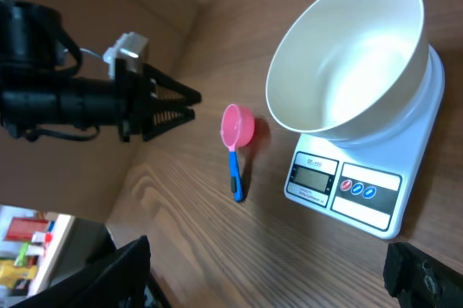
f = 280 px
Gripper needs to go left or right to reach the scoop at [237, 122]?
left
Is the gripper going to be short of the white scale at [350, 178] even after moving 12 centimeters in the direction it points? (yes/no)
yes
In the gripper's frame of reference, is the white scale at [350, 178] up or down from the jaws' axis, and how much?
79 millimeters down
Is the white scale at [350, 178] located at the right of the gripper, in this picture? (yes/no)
yes
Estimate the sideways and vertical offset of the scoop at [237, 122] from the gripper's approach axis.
63 millimeters left and 85 millimeters down
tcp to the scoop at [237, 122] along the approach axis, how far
392 millimeters
